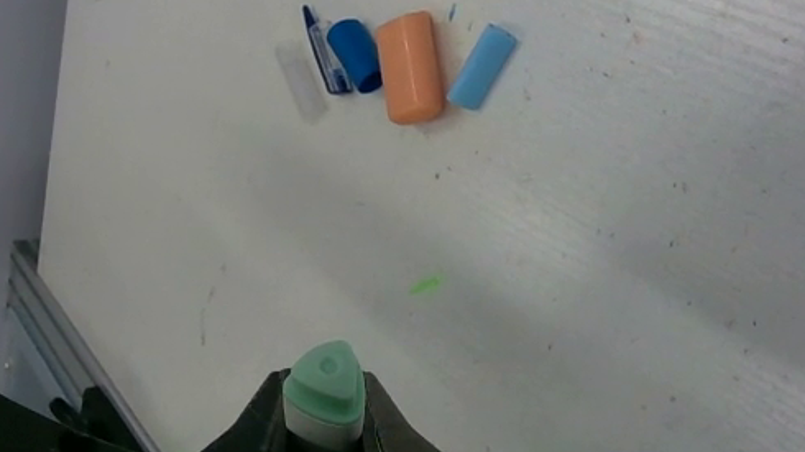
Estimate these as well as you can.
- How wide is the orange highlighter at (408, 56) where the fingers would close on it?
- about 2.2 centimeters
- In three-dimensional space, how far apart are the orange highlighter at (408, 56) and the light blue highlighter at (495, 46)?
- about 3.4 centimeters
- how long is the orange highlighter at (408, 56)
- about 4.1 centimeters
- How far off is the light blue highlighter at (495, 46) from whoever took this picture?
- about 23.2 centimeters
- Say the depth of the orange highlighter at (408, 56).
- about 24.8 centimeters
